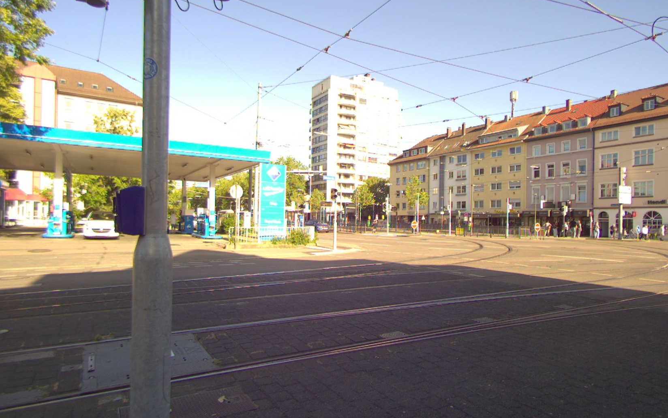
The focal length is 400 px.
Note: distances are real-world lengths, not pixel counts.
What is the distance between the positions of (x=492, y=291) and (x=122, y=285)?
7102 mm

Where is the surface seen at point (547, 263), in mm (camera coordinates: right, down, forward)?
(6700, 1650, 12645)

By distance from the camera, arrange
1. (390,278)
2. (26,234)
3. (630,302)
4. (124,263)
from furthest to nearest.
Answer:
(26,234), (124,263), (390,278), (630,302)

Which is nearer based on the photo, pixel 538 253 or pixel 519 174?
pixel 538 253

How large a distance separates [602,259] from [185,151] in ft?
64.8

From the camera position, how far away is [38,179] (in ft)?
157

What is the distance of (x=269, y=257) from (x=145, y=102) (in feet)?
42.6

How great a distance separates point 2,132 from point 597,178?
62.9m

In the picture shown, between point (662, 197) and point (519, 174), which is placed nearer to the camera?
point (662, 197)

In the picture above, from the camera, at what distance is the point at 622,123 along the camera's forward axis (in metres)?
52.6

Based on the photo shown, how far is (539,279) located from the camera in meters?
9.18

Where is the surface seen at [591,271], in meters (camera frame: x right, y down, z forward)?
(6.93, 1.63, 10.85)

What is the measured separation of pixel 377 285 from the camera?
806cm

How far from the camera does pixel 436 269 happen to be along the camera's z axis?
1078 centimetres

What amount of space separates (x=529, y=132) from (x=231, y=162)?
5405 cm

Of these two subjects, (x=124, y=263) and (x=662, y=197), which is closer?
(x=124, y=263)

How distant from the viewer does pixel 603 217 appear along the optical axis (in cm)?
5453

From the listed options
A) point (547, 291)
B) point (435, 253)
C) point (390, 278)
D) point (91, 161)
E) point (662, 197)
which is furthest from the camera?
point (662, 197)

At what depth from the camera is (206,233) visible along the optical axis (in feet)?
81.5

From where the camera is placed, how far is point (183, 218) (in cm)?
3120

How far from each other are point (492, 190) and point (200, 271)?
6658 centimetres

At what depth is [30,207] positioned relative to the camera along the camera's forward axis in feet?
147

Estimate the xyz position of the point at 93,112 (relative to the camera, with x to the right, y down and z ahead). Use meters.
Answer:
(-30.26, -11.66, 49.80)
